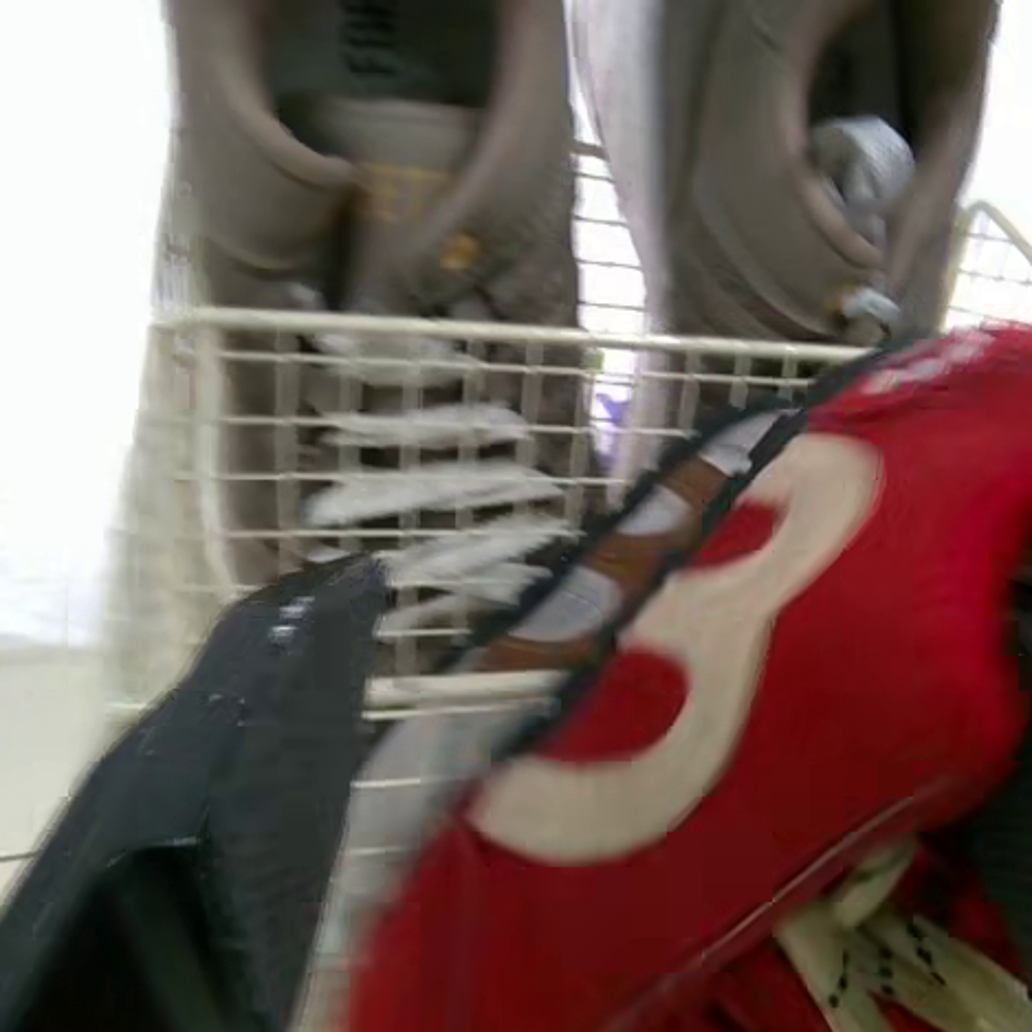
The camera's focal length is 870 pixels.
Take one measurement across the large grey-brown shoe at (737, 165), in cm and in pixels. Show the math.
Actual size: about 9.4 cm
Edges: (610, 165), (969, 165)
Apparent size = 969 - 610 = 359 px
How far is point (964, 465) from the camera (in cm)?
8.4
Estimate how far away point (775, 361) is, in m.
0.202
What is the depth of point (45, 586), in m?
0.408
